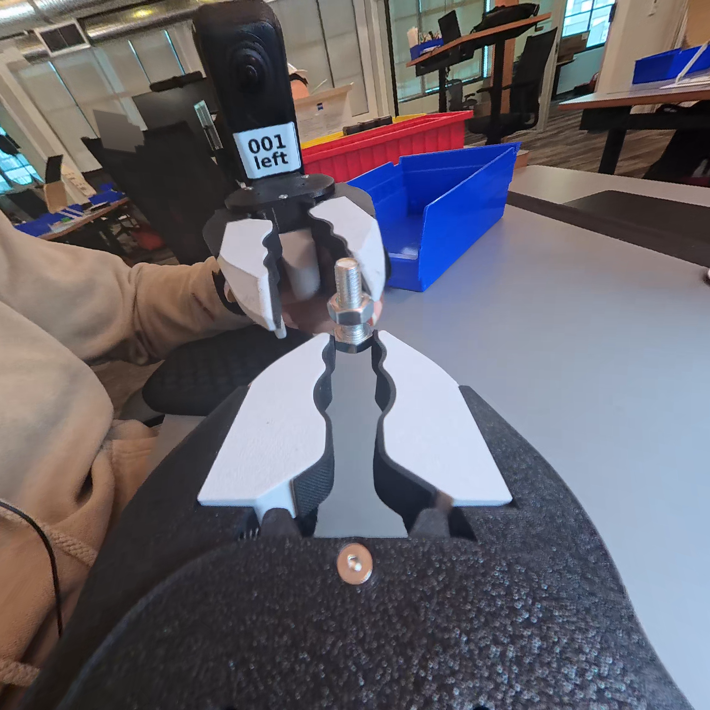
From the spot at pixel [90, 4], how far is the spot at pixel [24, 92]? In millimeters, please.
Approximately 1892 mm.
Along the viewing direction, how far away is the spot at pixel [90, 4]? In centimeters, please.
Close to 382.5 cm.
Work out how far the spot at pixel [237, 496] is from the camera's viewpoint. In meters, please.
Estimated at 0.064 m.
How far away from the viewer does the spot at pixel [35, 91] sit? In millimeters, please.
The spot at pixel [35, 91] sits about 4655 mm away.
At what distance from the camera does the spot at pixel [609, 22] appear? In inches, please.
That's 132.5 in.
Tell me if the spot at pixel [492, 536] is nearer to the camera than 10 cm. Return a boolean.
true
